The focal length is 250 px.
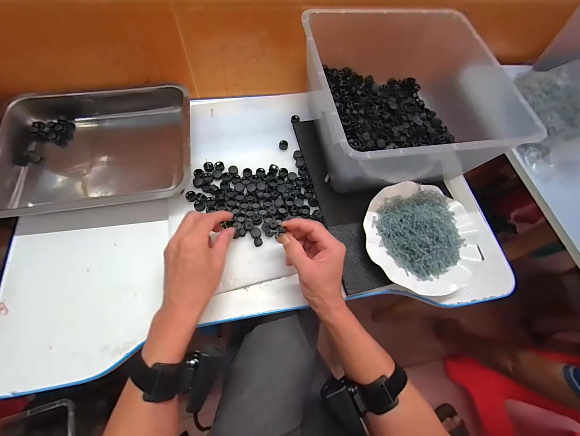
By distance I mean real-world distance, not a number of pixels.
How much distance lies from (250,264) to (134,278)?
0.573ft

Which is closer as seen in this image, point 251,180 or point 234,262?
point 234,262

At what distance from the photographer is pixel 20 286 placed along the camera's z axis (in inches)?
14.13

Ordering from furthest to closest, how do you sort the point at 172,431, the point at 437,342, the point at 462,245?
the point at 437,342 → the point at 462,245 → the point at 172,431

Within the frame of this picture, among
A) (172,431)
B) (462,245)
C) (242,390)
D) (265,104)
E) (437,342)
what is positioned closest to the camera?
(172,431)

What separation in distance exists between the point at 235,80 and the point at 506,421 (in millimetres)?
1134

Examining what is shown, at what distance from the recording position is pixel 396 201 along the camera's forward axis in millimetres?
422

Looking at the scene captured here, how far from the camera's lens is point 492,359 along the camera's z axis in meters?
0.66

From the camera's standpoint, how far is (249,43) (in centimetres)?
45.1

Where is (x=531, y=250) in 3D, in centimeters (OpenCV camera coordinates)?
(86.2, 11.5, 89.5)

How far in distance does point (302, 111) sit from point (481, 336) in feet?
3.31

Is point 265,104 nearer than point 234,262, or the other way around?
point 234,262

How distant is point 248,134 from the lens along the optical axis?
1.644 feet

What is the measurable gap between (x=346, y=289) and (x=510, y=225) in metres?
1.30

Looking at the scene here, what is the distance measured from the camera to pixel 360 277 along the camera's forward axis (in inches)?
15.36

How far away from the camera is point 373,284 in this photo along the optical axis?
0.39m

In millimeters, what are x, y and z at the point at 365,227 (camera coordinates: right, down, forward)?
(121, 15, 399)

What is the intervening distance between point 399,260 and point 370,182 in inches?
5.16

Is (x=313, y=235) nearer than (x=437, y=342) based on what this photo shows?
Yes

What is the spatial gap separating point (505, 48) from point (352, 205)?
650mm

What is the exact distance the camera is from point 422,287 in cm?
37.4

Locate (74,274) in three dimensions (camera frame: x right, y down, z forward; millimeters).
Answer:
(-319, 83, 370)

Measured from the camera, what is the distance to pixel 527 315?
3.298 ft
